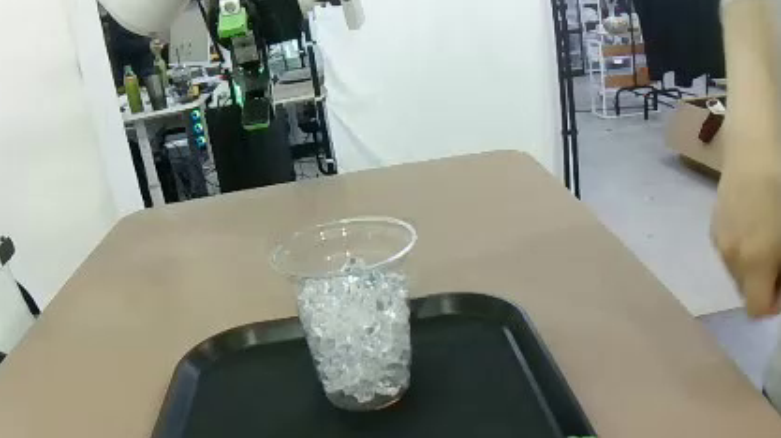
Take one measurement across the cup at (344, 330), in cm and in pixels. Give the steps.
Physical size ≈ 12.7 cm
Edges: (344, 219), (344, 408)
Size in pixels = 408 − 219 = 189 px
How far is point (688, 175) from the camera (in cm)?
327.6
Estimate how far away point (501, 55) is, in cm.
244.4
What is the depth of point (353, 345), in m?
0.403
